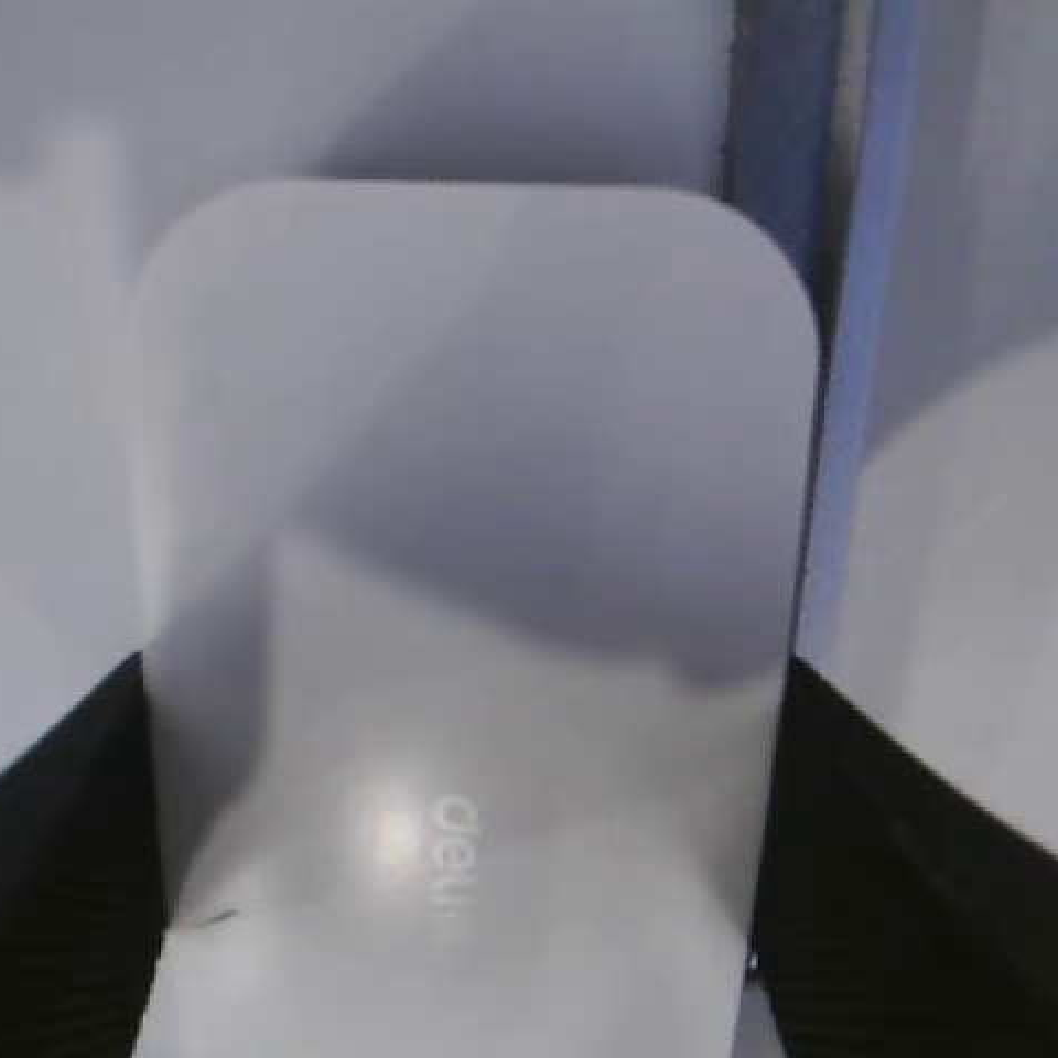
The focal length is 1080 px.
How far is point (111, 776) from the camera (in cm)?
9.3
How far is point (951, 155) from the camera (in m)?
0.124
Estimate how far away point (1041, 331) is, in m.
0.131
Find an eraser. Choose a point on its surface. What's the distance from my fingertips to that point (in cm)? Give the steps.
Where the fingertips would meet: at (455, 715), depth ≈ 12.1 cm
Eraser: at (472, 508), depth ≈ 9.9 cm
Forward = object depth - fingertip depth = 9.9 - 12.1 = -2.2 cm
Right of the fingertips ≈ 0.2 cm
Down from the fingertips ≈ -2.4 cm
Distance = sqrt(forward^2 + right^2 + down^2) = sqrt((-2.2)^2 + 0.2^2 + (-2.4)^2) = 3.3 cm
